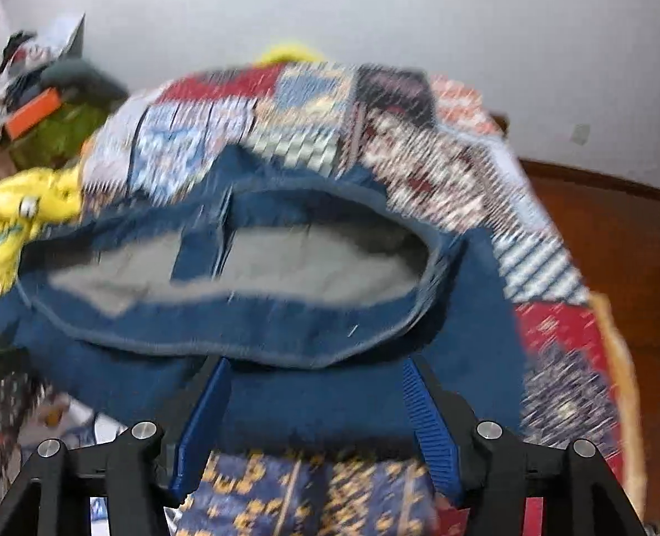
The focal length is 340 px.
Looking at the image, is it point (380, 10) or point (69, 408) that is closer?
point (69, 408)

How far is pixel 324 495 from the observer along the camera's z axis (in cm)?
17.0

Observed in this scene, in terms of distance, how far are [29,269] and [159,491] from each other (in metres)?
0.352

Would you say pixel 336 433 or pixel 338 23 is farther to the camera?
pixel 338 23

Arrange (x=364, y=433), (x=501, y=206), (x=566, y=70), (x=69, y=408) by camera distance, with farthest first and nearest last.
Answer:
1. (x=566, y=70)
2. (x=501, y=206)
3. (x=69, y=408)
4. (x=364, y=433)

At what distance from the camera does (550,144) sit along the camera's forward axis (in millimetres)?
1208

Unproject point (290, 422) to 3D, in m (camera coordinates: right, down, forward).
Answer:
(-0.022, 0.086, 0.178)

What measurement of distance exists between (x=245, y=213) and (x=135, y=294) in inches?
4.62

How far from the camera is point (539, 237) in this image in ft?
1.073

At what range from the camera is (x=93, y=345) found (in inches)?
8.26

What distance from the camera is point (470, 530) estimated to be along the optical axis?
0.149ft

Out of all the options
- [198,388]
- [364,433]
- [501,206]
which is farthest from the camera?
[501,206]

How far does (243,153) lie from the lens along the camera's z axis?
0.358m

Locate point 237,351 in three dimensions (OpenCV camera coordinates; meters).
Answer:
(-0.055, 0.050, 0.198)

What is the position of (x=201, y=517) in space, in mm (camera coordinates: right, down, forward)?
(-75, 149, 154)

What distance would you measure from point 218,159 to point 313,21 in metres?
1.057

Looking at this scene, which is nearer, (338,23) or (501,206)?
(501,206)

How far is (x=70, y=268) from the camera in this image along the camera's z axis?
0.280 metres

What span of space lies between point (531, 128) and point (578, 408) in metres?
1.398

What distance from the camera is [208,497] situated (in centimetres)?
16.4

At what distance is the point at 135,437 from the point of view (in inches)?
2.51

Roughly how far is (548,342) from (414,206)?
0.718 ft

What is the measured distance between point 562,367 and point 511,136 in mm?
1354
